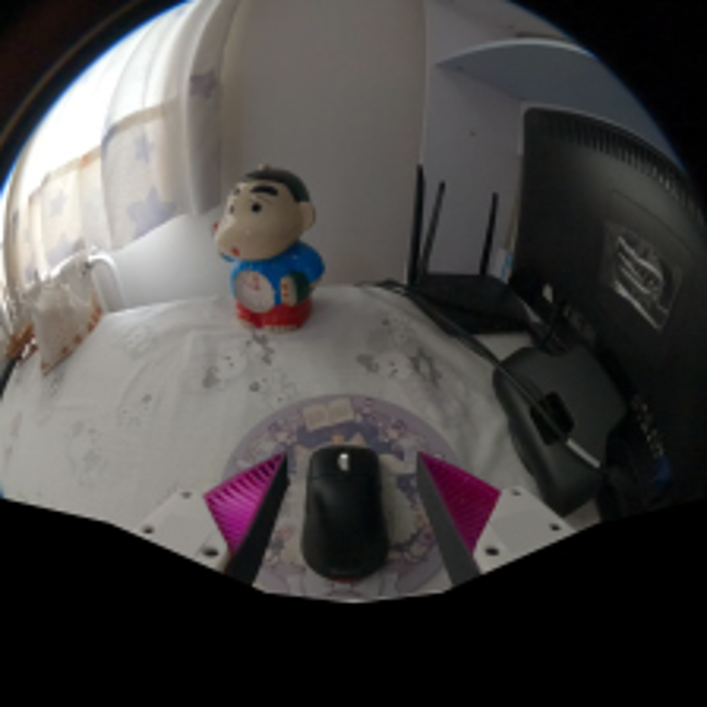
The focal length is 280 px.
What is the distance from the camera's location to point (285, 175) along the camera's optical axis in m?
0.28

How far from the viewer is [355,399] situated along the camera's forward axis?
12.05 inches

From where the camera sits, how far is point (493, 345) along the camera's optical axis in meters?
0.40

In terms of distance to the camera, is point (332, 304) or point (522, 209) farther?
point (332, 304)

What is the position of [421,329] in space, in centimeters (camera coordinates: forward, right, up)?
(41.4, 10.3, 3.5)

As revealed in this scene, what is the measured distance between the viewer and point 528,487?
22.8cm

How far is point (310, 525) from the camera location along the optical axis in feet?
0.58

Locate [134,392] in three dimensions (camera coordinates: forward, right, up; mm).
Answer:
(277, -294, -54)

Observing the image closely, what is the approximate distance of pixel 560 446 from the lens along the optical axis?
0.666 feet

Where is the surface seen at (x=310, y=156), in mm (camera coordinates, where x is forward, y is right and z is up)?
(511, -99, 451)

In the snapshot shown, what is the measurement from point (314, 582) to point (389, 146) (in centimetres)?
76.0

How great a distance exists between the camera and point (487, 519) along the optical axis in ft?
0.26

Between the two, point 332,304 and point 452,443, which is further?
point 332,304

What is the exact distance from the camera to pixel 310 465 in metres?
0.22

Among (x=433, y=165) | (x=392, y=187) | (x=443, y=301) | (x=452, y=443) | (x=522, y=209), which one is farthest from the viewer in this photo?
(x=392, y=187)

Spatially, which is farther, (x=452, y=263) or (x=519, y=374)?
(x=452, y=263)

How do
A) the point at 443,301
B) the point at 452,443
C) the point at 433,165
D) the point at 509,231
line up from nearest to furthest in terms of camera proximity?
the point at 452,443 < the point at 443,301 < the point at 433,165 < the point at 509,231

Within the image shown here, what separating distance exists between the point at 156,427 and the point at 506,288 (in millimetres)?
619

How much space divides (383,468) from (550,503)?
7.35 inches

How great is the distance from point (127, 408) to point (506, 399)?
472 mm

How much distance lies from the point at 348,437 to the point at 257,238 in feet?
0.78

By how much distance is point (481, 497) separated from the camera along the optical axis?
0.10m

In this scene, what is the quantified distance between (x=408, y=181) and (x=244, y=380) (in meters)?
0.58
